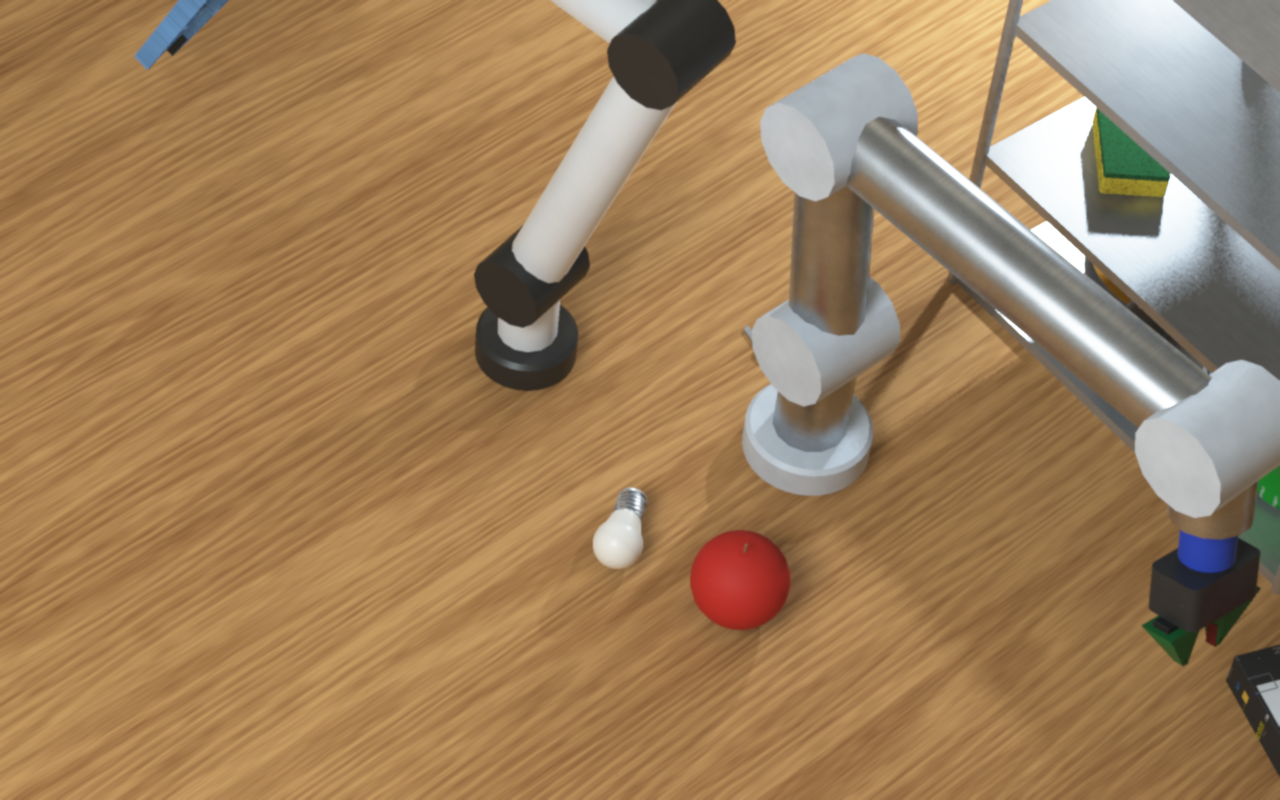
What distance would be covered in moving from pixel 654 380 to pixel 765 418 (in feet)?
0.397

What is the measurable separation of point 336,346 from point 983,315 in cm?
59.3

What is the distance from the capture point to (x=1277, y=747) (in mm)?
2749

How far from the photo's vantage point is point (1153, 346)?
252.9cm

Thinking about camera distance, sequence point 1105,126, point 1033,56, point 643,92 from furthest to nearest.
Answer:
point 1033,56, point 1105,126, point 643,92

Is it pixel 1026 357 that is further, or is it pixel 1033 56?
pixel 1033 56

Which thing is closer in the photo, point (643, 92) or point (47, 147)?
point (643, 92)

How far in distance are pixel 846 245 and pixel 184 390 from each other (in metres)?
0.621

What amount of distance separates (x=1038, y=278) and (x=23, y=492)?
2.942 ft

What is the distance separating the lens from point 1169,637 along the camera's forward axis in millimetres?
2576

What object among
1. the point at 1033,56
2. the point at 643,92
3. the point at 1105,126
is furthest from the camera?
the point at 1033,56

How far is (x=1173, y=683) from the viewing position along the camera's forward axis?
281.1cm

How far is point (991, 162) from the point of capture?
295.4 cm

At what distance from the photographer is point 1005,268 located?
256.7cm

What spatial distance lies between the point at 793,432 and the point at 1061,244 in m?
0.387

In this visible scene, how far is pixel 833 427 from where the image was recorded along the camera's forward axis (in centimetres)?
287.9

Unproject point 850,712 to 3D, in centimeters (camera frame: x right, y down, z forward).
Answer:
(17.5, 25.9, 276.6)

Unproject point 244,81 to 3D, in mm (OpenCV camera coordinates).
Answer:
(-377, -304, 3181)

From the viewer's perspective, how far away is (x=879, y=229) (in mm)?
3122

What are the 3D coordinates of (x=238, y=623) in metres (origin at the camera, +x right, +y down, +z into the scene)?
(-0.334, 0.186, 2.775)

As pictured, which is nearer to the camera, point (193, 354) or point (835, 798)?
point (835, 798)

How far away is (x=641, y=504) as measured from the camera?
9.357 feet

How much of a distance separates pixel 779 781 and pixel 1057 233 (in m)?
0.677
